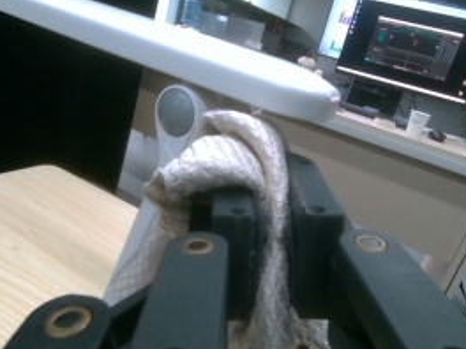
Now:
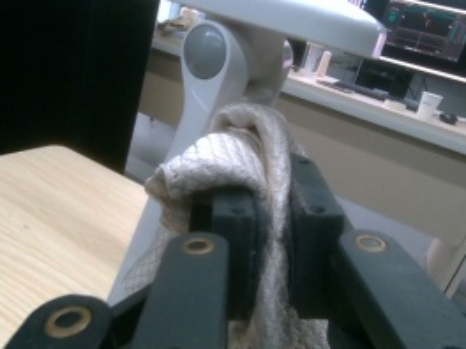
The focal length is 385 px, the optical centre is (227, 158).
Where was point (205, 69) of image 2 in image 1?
[176, 127]
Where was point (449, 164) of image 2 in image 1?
[438, 181]
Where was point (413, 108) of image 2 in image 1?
[403, 125]
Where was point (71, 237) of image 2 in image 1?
[60, 258]
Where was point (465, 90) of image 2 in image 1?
[453, 108]
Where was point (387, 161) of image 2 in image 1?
[377, 178]
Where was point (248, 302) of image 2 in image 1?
on the gripper
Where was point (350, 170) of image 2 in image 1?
[341, 186]
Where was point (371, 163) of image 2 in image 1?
[362, 179]
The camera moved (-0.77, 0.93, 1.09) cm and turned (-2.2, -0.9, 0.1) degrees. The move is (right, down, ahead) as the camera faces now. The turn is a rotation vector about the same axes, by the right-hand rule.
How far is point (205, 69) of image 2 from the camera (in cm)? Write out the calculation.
In image 1: (176, 127)
Lens distortion: small
With the camera's turn undone = (176, 127) rotated by (2.2, 0.9, -0.1) degrees = (182, 112)
Shift in y = 112 - 69 = 43 px
Pixels from centre = 112 - 158 = -46 px
Depth = (focal length * move down - pixels from centre * move ahead) / shift = (385 * 0.93 - (-46) * 1.09) / 43 = (358.05 - (-50.14)) / 43 = 408.19 / 43 = 9.5 cm
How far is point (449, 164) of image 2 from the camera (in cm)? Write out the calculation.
In image 1: (438, 181)
Lens distortion: small
With the camera's turn undone = (438, 181) rotated by (2.2, 0.9, -0.1) degrees = (446, 166)
Shift in x = 446 - 449 = -3 px, too small to triangulate
Estimated depth: about 144.6 cm
